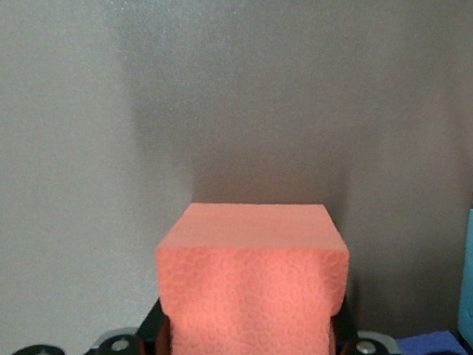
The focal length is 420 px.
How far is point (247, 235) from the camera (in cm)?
14.0
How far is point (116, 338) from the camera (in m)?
0.118
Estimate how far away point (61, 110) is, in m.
0.175
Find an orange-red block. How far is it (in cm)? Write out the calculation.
Location: (253, 273)
Edge pixels: (165, 311), (337, 311)
Size in pixels = 337 - 165 = 172 px
True size ≈ 5.4 cm
Depth = focal length × true size / size in pixels = 420 × 5.4 / 172 = 13.2 cm
